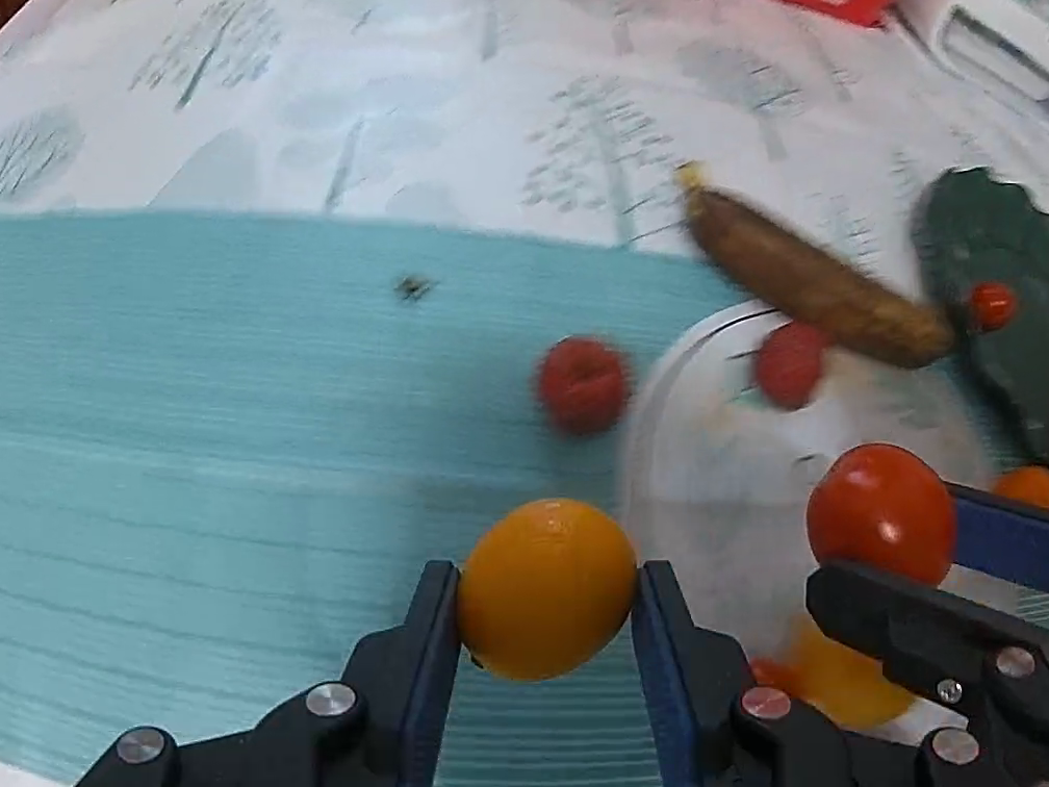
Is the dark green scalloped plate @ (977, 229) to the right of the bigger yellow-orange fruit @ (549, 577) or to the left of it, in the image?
right

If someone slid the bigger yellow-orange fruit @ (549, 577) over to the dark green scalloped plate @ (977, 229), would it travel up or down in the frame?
up

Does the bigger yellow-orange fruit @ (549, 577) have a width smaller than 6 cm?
yes

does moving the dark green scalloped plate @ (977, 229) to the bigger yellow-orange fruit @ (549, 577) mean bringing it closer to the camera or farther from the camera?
closer

